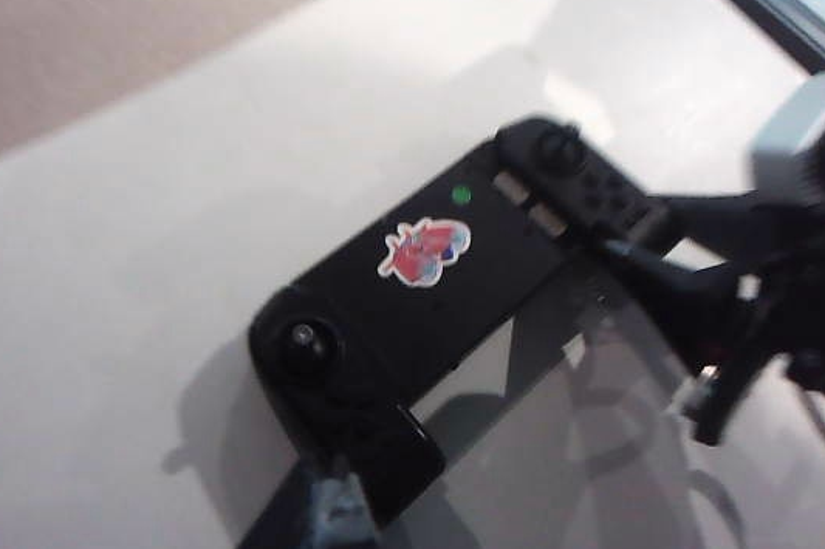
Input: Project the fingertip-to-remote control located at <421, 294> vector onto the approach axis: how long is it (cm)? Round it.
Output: 21
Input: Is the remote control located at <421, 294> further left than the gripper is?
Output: No
